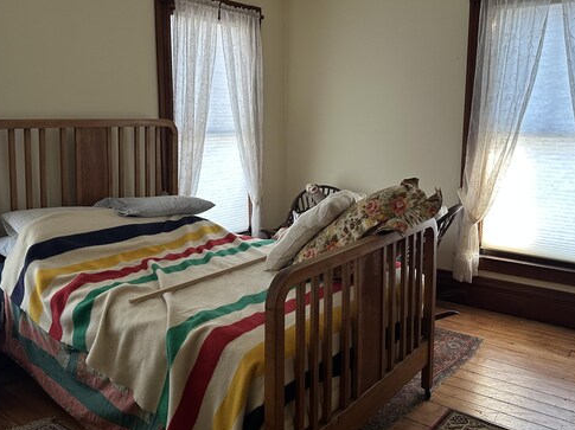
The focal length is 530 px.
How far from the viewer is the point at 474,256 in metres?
3.84

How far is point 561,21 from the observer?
11.1 feet

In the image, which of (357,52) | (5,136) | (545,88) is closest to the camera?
(5,136)

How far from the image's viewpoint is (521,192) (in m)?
3.71

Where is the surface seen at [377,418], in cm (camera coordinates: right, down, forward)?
(41, 94, 251)

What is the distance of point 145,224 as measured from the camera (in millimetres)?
2982

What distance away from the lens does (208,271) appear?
2.57 metres

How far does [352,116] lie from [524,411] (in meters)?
2.55

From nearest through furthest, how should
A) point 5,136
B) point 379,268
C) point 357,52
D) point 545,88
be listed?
point 379,268 < point 5,136 < point 545,88 < point 357,52

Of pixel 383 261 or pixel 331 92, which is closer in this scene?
pixel 383 261

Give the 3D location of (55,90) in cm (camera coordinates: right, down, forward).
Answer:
(-135, -72, 300)

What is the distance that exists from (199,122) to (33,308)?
6.14 feet

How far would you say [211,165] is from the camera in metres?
4.09

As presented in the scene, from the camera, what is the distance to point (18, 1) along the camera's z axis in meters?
2.78

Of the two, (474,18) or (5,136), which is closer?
(5,136)

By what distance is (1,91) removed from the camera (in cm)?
276

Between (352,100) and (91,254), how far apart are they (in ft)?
8.42

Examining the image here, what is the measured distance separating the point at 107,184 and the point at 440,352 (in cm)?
225

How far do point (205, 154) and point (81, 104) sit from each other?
3.61 feet

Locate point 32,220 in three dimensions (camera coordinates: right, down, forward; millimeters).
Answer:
(-1291, 30, 2642)

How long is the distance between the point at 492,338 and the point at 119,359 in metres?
2.46

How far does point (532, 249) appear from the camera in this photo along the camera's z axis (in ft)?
12.3
